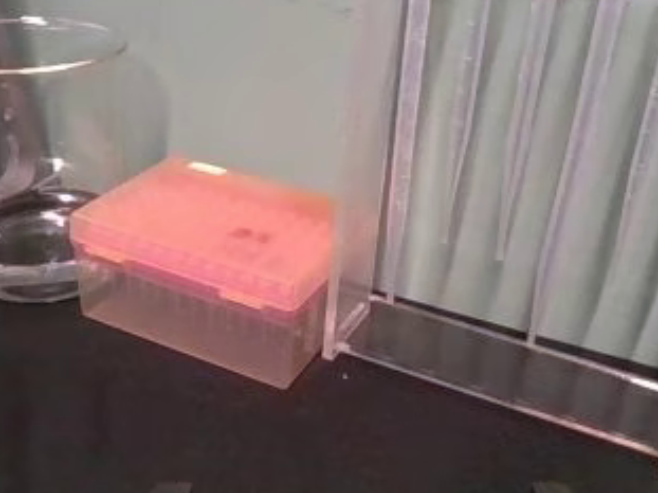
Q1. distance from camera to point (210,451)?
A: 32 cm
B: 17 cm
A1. A

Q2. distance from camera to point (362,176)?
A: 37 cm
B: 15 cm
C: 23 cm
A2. A

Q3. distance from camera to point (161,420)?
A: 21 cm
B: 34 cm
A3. B

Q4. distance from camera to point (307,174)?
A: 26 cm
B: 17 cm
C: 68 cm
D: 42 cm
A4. D

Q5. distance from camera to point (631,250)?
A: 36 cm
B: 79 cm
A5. A

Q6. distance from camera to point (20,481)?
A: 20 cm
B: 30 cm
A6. B

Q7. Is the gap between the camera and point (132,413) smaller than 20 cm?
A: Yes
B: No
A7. B

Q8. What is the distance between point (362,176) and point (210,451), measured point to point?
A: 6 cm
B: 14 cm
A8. B

